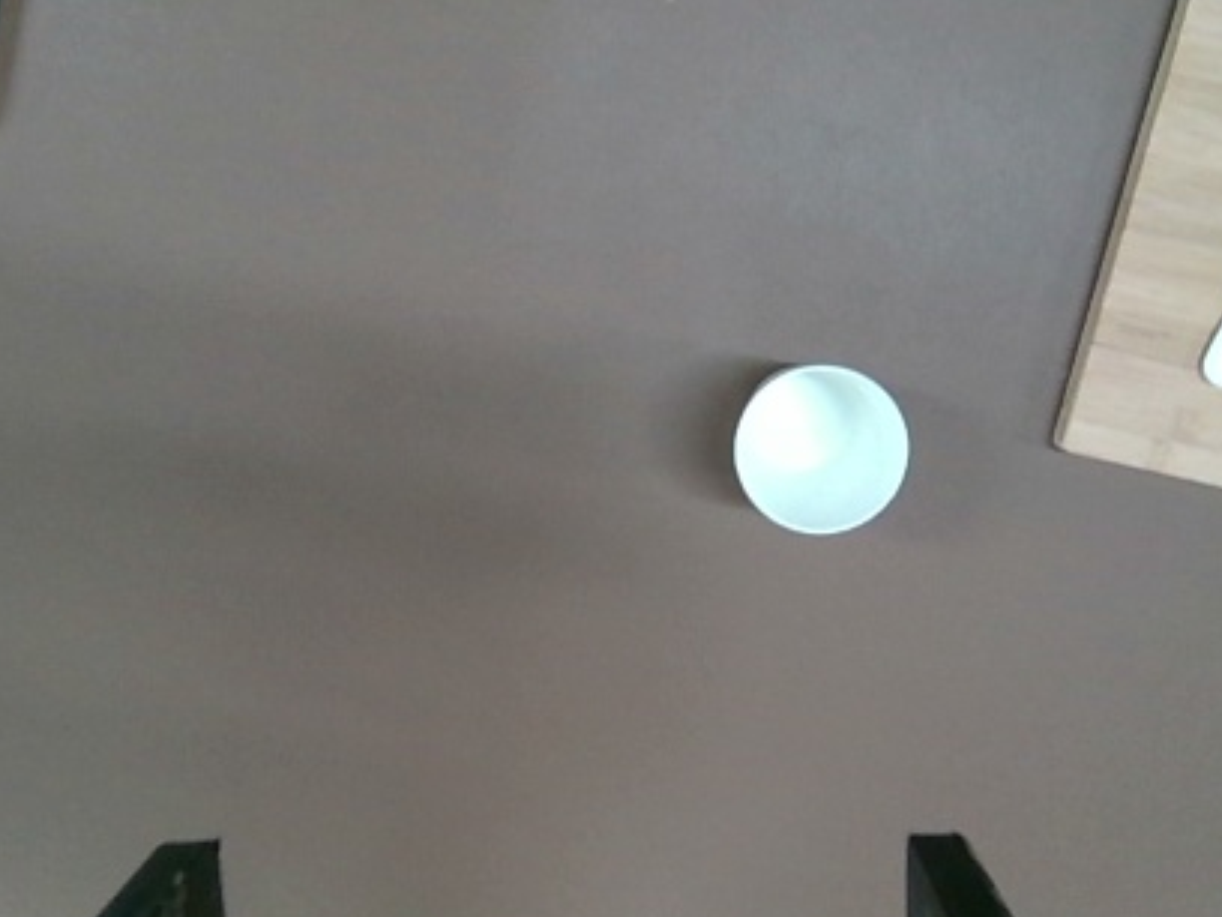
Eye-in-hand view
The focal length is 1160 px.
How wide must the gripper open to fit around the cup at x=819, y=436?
8.7cm
